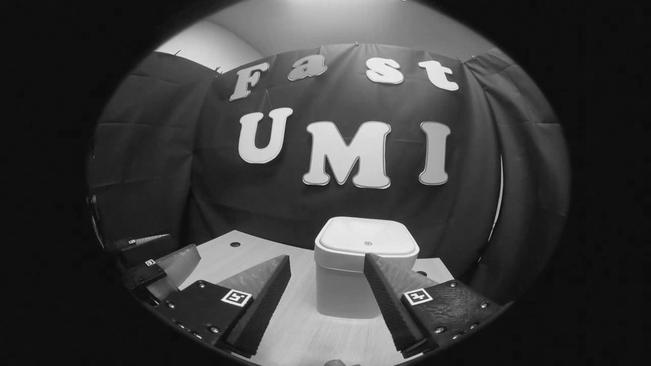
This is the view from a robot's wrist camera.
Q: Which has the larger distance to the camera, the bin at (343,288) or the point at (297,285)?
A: point at (297,285)
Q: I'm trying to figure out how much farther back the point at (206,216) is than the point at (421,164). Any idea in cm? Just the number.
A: 21.7
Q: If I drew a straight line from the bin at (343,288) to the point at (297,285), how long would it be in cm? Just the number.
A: 25.0
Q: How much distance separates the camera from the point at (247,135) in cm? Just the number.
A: 67.4
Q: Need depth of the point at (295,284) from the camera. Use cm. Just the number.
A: 42.8
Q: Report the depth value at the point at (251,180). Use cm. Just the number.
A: 70.9
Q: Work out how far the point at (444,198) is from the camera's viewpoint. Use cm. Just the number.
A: 58.2
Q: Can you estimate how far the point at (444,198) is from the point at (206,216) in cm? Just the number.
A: 128.2
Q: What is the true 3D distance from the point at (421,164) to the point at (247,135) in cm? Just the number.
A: 79.1
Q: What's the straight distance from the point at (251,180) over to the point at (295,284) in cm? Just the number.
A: 54.5
